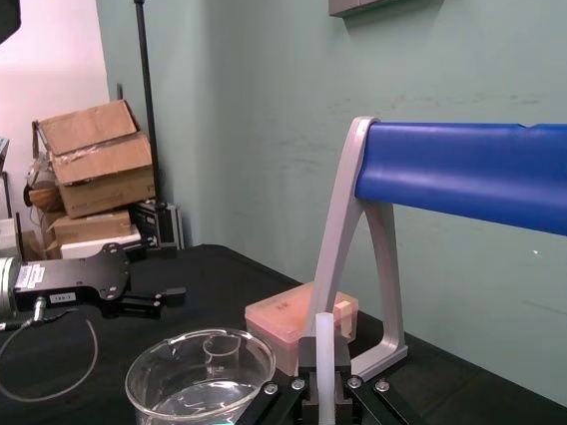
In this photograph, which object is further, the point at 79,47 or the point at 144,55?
the point at 79,47

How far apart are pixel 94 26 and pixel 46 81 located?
422mm

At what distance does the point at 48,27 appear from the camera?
219.0cm

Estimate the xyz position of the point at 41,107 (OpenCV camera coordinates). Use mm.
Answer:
(-1372, -598, 2258)

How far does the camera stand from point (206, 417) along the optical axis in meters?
0.217

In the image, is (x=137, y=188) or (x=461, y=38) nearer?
(x=461, y=38)

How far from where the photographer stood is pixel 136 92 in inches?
79.91

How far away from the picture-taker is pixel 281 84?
3.450 feet

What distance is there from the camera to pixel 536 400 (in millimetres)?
374

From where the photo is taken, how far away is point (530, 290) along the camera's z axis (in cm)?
62.5

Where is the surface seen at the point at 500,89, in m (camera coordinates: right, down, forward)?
(0.344, -0.195, 0.604)

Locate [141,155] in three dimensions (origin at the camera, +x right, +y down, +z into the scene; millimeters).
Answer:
(-631, -255, 1765)

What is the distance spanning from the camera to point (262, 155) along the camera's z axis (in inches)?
46.79

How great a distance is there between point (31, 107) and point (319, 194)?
2.017 m

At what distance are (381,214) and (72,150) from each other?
162.9 centimetres

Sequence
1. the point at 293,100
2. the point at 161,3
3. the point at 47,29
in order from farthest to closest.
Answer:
the point at 47,29 → the point at 161,3 → the point at 293,100

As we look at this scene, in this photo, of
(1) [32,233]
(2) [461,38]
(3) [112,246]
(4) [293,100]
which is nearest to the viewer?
(3) [112,246]

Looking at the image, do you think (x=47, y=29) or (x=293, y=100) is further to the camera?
(x=47, y=29)

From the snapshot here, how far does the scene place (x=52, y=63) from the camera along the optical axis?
2234 mm

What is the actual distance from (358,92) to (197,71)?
80.6cm

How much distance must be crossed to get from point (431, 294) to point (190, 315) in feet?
1.594

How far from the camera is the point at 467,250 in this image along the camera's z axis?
70.4 centimetres

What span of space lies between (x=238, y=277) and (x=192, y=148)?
1004 mm
